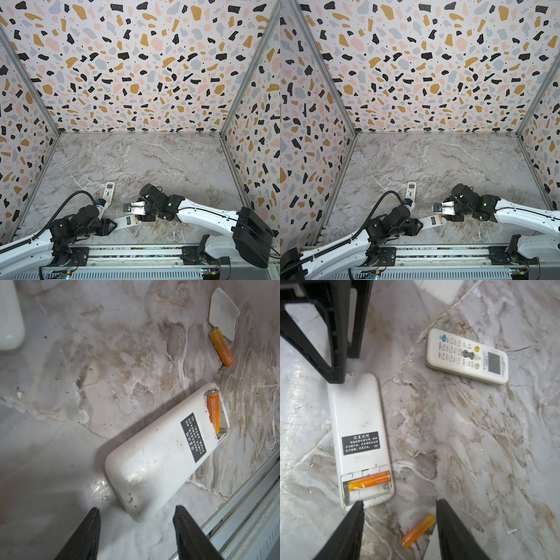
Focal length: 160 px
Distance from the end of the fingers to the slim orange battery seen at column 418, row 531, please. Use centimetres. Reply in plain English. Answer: My estimate: 10.4 centimetres.
